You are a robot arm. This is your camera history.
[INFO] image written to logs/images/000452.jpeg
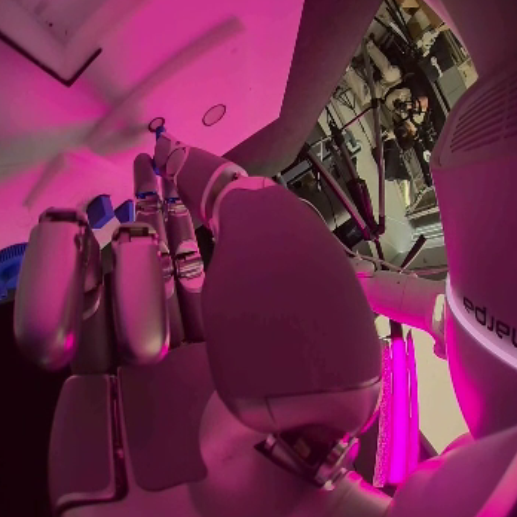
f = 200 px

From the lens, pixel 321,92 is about 10 in away.
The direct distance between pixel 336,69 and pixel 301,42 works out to 4 in.
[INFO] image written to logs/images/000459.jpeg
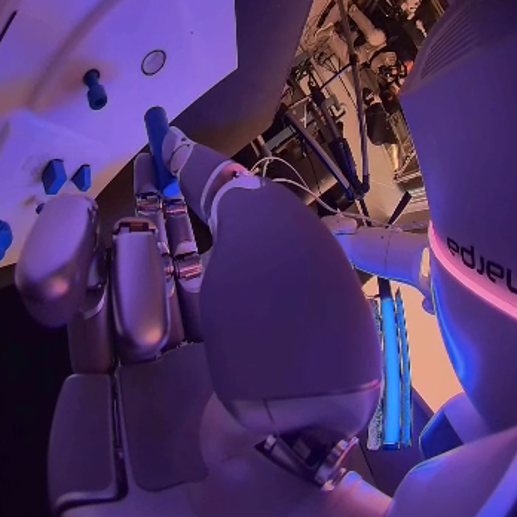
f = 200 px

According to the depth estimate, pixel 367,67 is 80 in from the camera.
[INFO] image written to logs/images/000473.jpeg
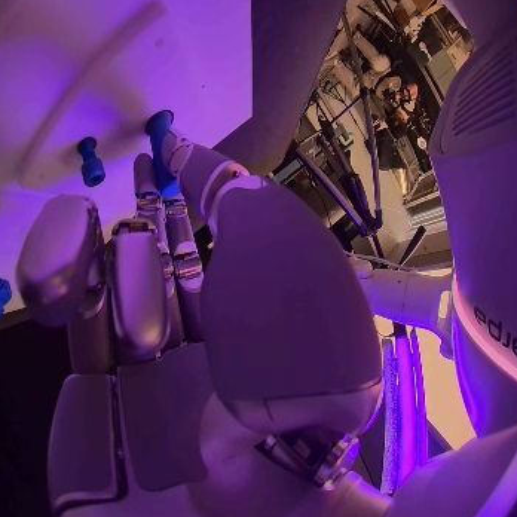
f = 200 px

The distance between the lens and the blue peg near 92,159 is 3 in.
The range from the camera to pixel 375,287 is 17 in.
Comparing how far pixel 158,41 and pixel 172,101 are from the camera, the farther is pixel 172,101.
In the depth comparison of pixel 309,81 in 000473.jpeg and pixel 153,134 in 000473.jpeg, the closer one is pixel 153,134 in 000473.jpeg.
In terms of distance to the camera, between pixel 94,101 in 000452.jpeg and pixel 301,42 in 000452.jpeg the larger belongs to pixel 301,42 in 000452.jpeg.
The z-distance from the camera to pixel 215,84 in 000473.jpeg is 5 in.
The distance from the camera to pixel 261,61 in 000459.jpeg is 9 in.
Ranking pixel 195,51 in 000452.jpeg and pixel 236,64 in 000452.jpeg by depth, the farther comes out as pixel 236,64 in 000452.jpeg.
